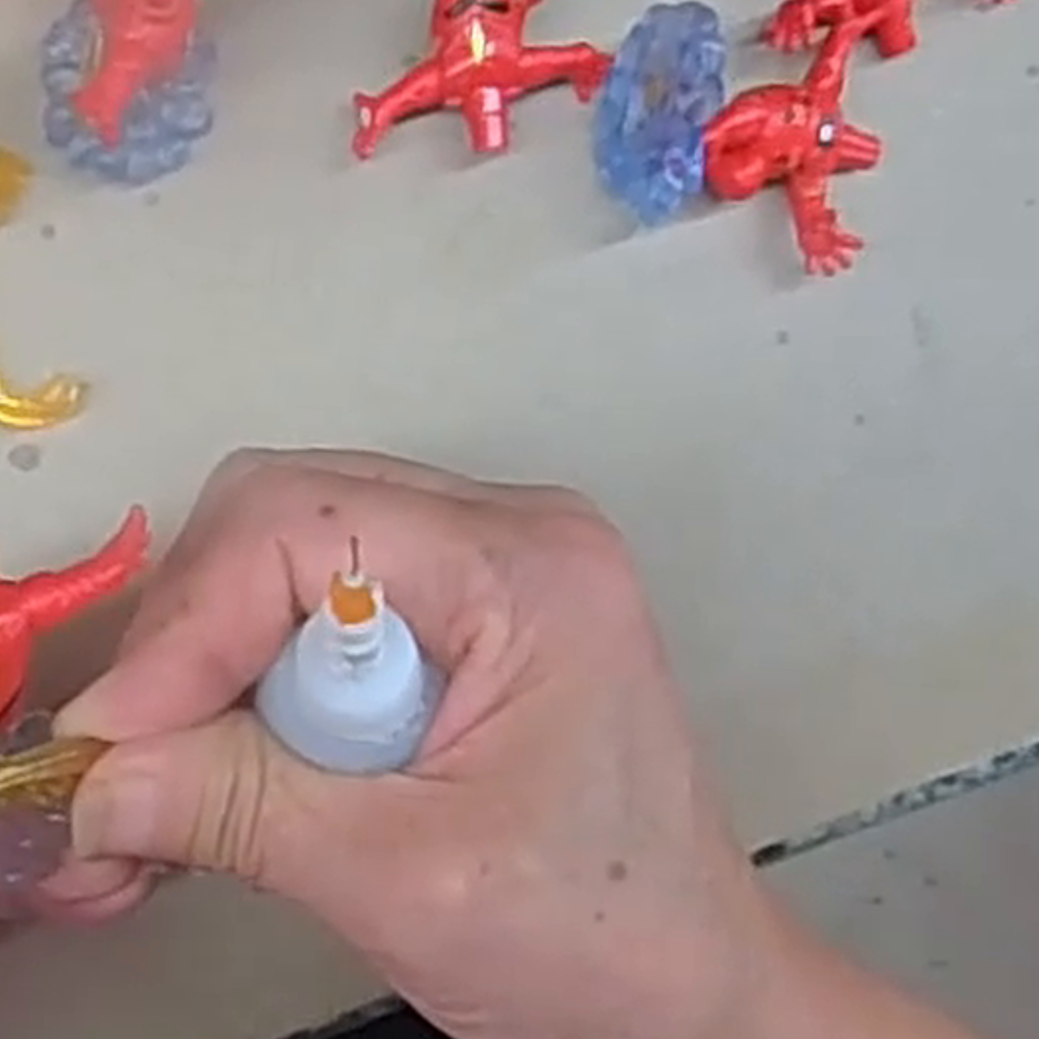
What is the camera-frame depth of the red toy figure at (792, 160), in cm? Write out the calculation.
Edges: (833, 27), (833, 273)
True size across the view ≈ 4.6 cm
Apparent size = 273 − 27 = 246 px
Focal length ≈ 1570 px
Distance from the camera = focal length × true size / apparent size = 1570 × 4.6 / 246 = 29.4 cm
